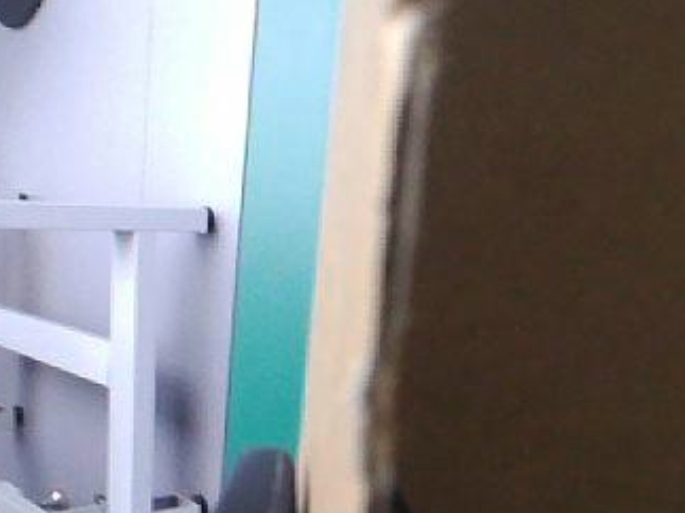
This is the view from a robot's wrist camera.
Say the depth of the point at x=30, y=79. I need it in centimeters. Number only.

270

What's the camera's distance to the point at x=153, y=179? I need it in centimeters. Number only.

220

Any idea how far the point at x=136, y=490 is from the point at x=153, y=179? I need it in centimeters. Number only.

64

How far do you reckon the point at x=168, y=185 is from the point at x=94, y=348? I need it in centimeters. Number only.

37

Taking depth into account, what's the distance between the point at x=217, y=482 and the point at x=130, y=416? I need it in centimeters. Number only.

21

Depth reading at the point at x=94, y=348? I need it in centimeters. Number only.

212

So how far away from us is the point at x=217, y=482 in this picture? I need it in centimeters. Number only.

202

